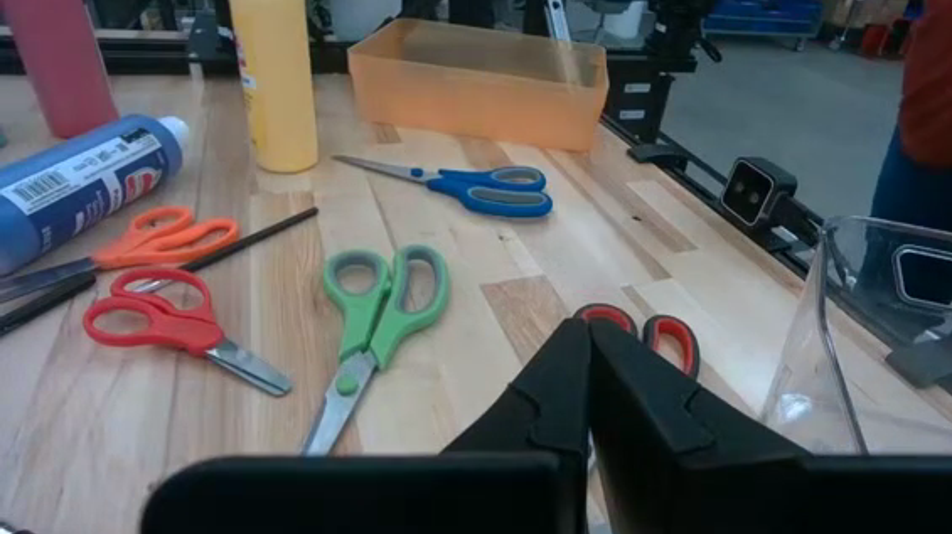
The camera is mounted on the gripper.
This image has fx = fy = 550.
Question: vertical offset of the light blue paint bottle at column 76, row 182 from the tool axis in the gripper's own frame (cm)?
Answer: 2.2 cm down.

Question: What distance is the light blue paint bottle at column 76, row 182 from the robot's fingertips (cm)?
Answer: Approximately 36.4 cm.

